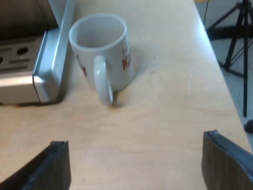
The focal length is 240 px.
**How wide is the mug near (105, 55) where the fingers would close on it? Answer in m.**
0.079 m

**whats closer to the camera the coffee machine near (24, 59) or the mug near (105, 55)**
The mug

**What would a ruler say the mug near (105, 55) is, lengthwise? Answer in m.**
0.122 m

